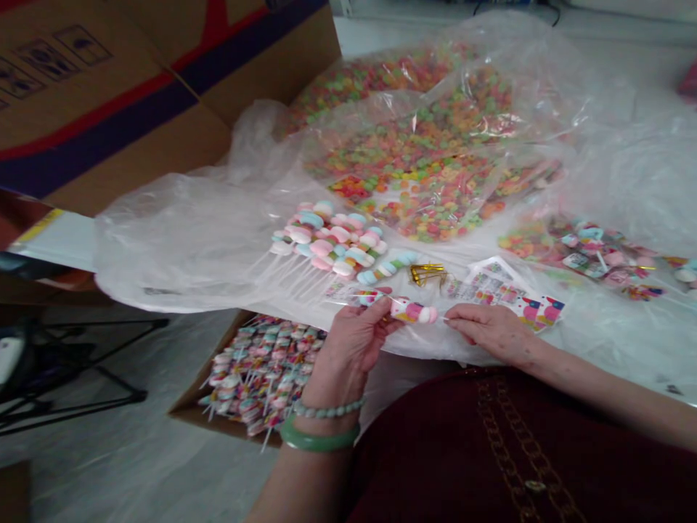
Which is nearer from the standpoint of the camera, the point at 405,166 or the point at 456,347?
the point at 456,347

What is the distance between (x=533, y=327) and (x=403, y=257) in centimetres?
22.6

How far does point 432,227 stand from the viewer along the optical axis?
0.358 metres

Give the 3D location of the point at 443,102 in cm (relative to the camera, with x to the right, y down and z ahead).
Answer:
(16.0, -36.9, 37.8)

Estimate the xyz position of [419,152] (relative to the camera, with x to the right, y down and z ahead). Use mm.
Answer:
(132, -277, 427)

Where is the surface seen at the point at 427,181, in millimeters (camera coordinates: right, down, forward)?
(145, -202, 417)

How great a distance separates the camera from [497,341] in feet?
0.668

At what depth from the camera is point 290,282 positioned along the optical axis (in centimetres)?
40.2

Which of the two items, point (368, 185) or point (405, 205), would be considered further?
point (368, 185)

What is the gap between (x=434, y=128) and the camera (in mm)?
406

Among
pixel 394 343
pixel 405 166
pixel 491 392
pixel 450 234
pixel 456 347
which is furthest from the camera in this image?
pixel 405 166

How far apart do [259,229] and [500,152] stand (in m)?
0.437

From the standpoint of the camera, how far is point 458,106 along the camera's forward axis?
0.373 meters

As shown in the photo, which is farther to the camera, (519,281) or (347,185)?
(347,185)

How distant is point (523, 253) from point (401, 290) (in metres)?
0.206

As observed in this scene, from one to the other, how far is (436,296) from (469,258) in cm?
10.0

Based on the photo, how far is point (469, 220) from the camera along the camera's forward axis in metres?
0.348

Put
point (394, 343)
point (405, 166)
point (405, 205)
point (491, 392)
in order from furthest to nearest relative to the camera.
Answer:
point (405, 166)
point (405, 205)
point (394, 343)
point (491, 392)

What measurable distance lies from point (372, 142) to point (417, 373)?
54.2cm

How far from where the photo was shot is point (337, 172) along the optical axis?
1.471ft

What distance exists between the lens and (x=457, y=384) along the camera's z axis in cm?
27.6

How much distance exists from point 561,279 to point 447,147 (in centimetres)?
38.1

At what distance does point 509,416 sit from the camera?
174 millimetres
